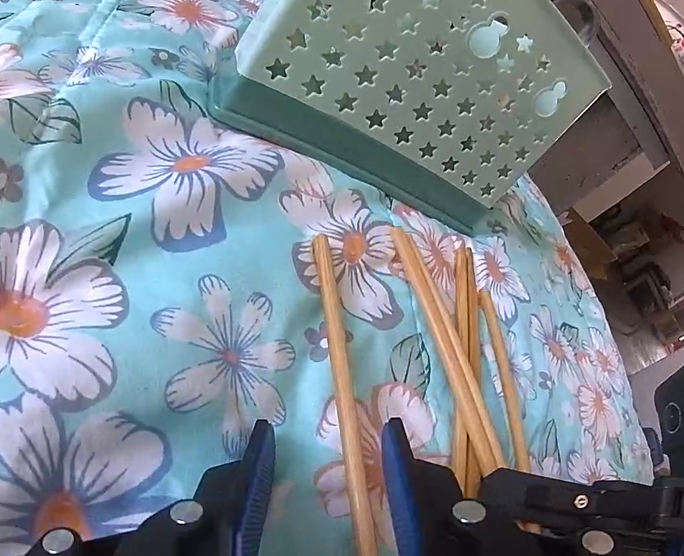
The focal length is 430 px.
teal floral quilt (x, y) ... (14, 317)
single chopstick (x, y) ... (351, 411)
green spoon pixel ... not in the image
pixel of the basket ... (419, 78)
